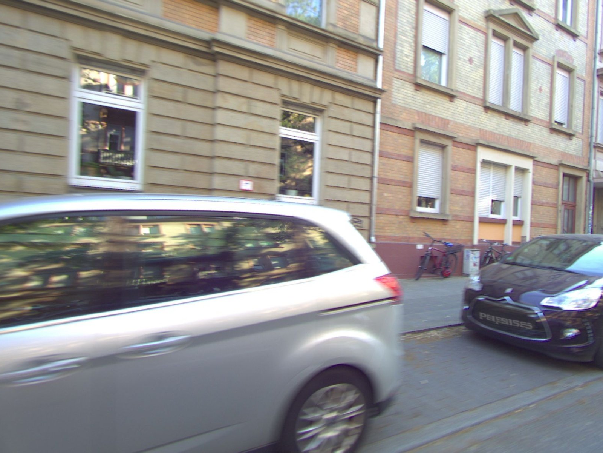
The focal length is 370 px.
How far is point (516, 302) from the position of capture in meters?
4.33

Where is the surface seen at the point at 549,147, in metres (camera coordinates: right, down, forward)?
(9.02, -2.77, 13.32)

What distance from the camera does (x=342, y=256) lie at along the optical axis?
102 inches

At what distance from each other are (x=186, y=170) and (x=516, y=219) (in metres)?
11.0

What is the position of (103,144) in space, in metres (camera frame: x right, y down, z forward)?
(-5.68, -2.28, 10.80)

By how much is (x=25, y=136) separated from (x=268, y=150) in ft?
13.2

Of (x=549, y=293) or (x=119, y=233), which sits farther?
(x=549, y=293)

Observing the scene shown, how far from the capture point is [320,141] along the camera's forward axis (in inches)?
332

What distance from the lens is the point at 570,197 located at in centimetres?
1455

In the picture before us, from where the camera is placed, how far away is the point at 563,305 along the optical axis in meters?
4.08

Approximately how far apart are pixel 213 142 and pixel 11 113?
3060mm

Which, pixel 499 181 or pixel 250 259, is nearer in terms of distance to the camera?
pixel 250 259

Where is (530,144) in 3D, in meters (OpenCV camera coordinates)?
(7.97, -2.75, 12.75)

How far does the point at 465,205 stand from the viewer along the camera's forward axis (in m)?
11.1

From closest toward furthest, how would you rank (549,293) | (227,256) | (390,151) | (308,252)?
1. (308,252)
2. (227,256)
3. (549,293)
4. (390,151)

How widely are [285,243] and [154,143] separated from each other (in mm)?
5405

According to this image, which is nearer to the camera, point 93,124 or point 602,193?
point 93,124

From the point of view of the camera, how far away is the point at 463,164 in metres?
11.0

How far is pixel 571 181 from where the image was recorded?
14.5 m

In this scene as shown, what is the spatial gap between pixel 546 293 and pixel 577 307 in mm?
321

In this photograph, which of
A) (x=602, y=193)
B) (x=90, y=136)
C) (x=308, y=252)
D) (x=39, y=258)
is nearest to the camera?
(x=39, y=258)

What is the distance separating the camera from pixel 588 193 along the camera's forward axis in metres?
16.1

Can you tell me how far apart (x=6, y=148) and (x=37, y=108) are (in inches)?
29.2
